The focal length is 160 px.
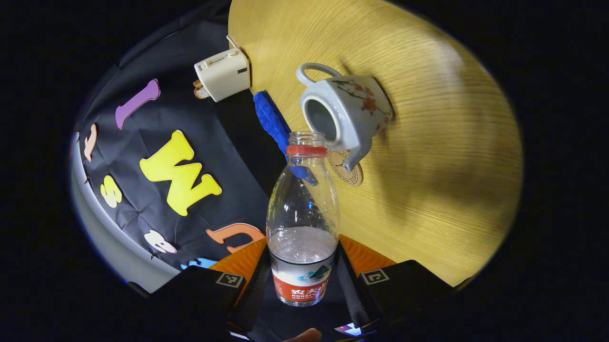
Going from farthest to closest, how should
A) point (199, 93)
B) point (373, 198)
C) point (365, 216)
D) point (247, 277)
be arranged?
point (199, 93) > point (365, 216) > point (373, 198) > point (247, 277)

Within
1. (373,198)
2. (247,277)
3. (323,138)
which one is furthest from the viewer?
(373,198)

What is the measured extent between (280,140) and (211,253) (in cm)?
80.5

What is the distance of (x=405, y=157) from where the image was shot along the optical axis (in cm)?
14.3

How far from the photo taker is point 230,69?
11.24 inches

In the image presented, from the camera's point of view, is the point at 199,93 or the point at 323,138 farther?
the point at 199,93

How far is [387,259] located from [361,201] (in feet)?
0.794

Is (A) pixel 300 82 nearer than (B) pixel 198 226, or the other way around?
(A) pixel 300 82

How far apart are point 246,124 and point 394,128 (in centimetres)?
57.9

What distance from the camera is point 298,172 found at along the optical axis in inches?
3.83

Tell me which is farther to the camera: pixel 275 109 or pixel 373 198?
pixel 275 109

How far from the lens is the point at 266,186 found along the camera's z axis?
0.645 m

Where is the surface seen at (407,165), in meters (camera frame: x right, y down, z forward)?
(0.120, -0.013, 0.146)

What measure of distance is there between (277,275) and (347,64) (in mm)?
239

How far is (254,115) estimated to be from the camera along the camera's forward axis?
572mm

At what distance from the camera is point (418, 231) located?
17.4cm

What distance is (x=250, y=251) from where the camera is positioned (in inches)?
3.94

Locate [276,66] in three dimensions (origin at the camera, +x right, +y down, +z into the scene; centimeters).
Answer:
(-5.6, -25.7, 23.7)

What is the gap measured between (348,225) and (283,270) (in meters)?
0.475

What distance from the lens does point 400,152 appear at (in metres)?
0.146

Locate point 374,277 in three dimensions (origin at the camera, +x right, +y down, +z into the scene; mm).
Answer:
(38, 61, 57)

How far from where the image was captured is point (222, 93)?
0.370 m

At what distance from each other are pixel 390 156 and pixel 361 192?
139 mm
